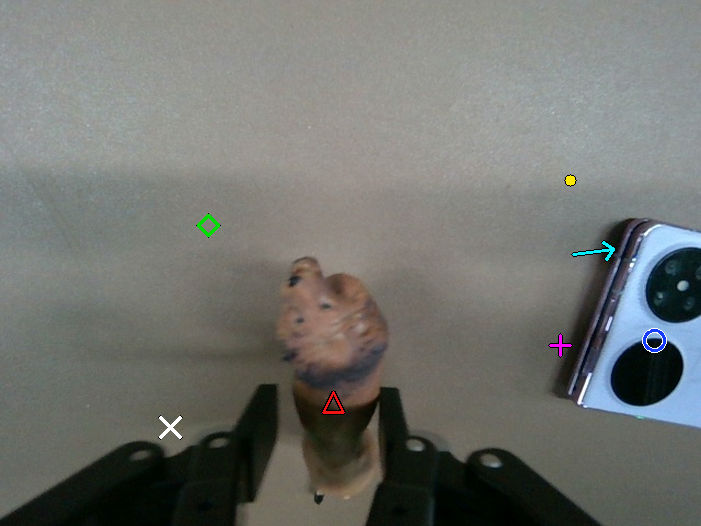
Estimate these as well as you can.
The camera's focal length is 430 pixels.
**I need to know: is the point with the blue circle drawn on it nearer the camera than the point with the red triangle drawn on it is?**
nope

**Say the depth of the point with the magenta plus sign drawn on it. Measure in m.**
0.192 meters

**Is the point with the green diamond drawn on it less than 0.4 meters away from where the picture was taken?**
yep

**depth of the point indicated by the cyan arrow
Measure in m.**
0.183 meters

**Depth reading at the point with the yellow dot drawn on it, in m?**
0.176 meters

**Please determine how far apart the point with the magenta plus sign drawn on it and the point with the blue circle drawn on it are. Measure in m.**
0.036 meters

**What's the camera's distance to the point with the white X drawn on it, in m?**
0.192 meters

